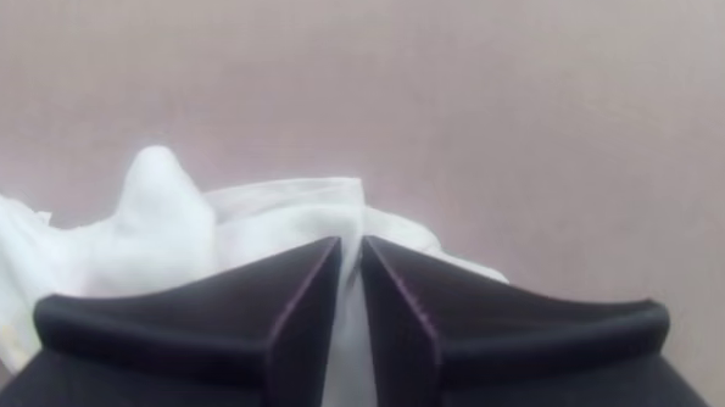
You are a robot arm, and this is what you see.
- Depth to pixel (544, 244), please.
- roughly 13.3 centimetres
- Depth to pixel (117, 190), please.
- roughly 15.9 centimetres
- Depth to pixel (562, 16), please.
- roughly 11.5 centimetres
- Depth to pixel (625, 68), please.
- roughly 11.4 centimetres
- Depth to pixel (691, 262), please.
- roughly 12.5 centimetres
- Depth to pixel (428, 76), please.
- roughly 12.7 centimetres
